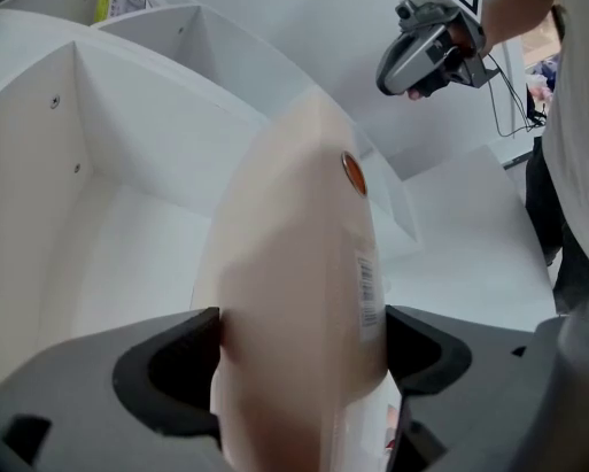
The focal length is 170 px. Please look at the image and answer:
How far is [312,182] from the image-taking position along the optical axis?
0.087m

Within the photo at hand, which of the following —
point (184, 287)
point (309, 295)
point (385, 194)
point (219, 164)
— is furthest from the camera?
point (385, 194)

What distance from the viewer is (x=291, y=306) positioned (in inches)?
2.79

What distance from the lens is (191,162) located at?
201 mm

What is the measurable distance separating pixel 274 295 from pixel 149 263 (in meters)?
0.285

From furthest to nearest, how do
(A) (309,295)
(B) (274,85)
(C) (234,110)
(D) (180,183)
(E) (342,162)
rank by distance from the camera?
(B) (274,85) > (D) (180,183) > (C) (234,110) > (E) (342,162) > (A) (309,295)

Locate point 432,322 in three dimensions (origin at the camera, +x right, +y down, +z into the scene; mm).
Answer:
(67, 44, 67)

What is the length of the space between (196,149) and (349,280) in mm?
220

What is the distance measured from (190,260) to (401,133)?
2.531 ft

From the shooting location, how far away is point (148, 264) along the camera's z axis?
0.792 feet

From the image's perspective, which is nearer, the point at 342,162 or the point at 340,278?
the point at 340,278

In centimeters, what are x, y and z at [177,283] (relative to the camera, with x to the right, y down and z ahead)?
(-20.1, 8.3, 26.5)

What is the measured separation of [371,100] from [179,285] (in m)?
0.720

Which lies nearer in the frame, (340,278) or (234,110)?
(340,278)

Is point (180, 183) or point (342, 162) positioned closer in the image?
point (342, 162)

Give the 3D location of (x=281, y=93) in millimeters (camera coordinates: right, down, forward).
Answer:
(-33, -335, 334)

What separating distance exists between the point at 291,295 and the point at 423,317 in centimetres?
7.0

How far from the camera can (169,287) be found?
25.4cm

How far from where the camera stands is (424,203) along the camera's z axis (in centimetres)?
56.5

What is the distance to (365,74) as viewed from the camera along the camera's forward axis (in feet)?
1.236

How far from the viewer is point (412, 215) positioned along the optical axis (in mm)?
585

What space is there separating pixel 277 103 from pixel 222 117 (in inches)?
11.67

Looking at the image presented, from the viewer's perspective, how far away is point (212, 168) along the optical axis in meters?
0.213
